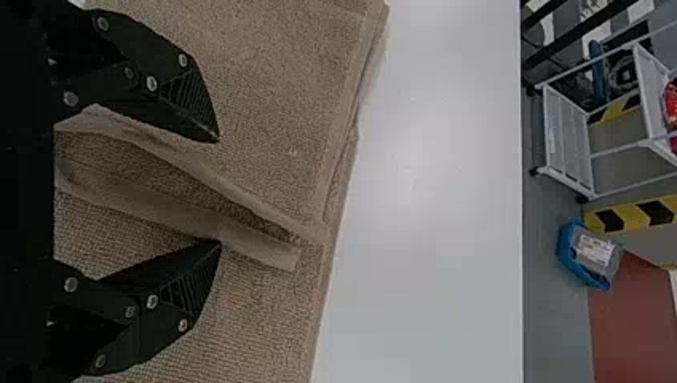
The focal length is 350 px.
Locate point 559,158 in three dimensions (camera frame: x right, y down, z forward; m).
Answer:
(1.089, -0.158, 1.736)

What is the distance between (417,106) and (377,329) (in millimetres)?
192

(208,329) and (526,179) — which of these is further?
(526,179)

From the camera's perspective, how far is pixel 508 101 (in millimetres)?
380

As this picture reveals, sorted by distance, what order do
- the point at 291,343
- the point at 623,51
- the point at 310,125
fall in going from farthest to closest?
the point at 623,51 > the point at 310,125 > the point at 291,343

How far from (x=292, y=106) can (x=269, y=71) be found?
0.096ft

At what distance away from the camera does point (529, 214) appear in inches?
64.80

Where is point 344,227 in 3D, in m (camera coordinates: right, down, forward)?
(0.000, 0.026, 0.244)

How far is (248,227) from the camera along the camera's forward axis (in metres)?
0.202

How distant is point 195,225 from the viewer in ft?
0.625

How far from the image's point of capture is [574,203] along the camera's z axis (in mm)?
1840

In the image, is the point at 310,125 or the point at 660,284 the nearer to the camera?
the point at 310,125

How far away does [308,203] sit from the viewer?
0.725 ft

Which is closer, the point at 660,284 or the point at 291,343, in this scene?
the point at 291,343

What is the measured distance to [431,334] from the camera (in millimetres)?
253

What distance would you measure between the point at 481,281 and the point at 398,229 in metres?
0.091

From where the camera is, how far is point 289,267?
8.11 inches

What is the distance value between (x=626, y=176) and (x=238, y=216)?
210.5cm

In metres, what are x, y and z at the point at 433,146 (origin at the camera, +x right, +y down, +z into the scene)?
(0.079, -0.039, 0.307)

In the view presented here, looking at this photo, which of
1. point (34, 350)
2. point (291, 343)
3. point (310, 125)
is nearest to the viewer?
point (34, 350)

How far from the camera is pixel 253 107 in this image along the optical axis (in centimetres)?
22.3

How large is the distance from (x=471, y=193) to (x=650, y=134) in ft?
5.046
